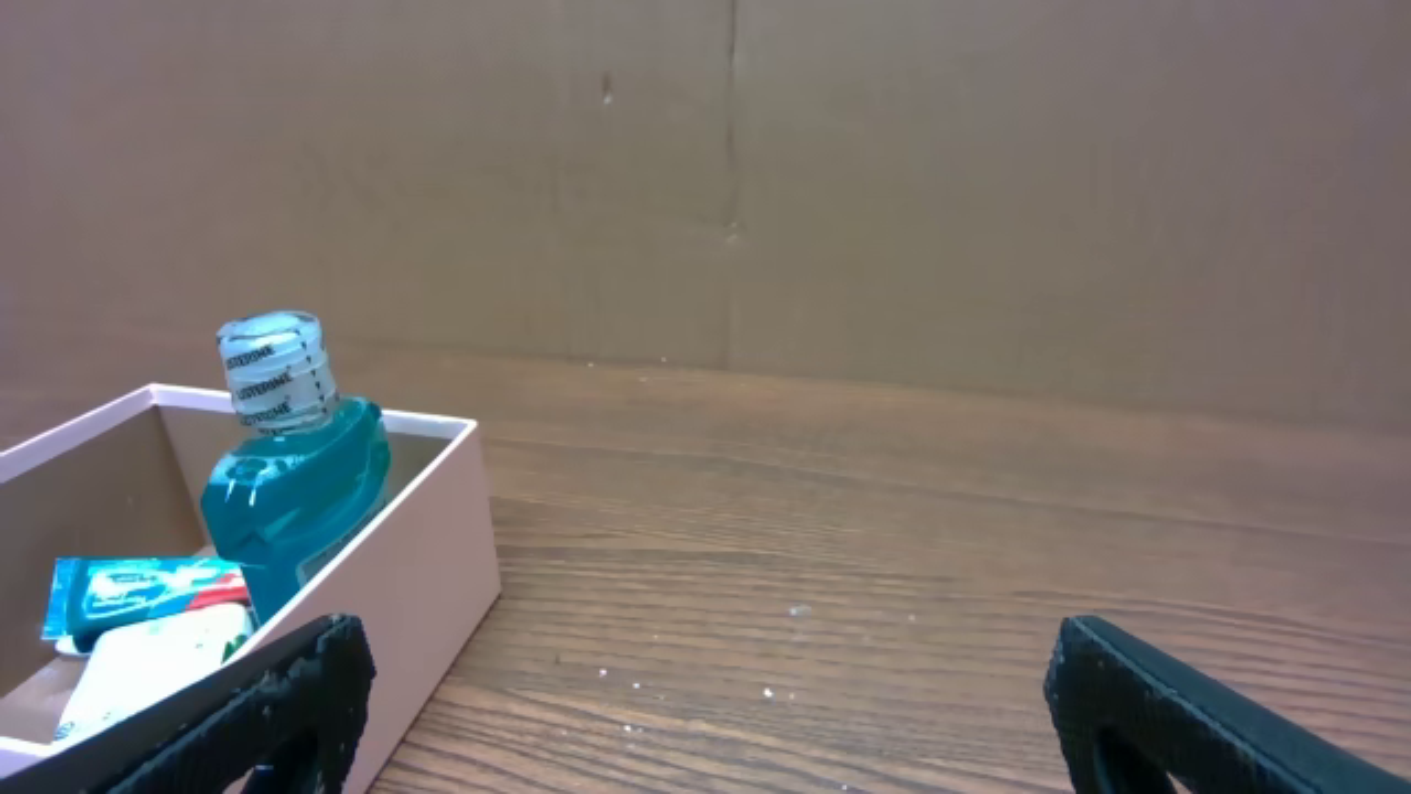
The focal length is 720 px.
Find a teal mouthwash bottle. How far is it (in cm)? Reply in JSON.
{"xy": [292, 497], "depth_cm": 24.1}
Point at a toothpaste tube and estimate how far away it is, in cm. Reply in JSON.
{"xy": [111, 594], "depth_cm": 30.7}
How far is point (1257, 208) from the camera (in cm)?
49.9
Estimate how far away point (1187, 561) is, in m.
0.401
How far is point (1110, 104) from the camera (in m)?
0.490
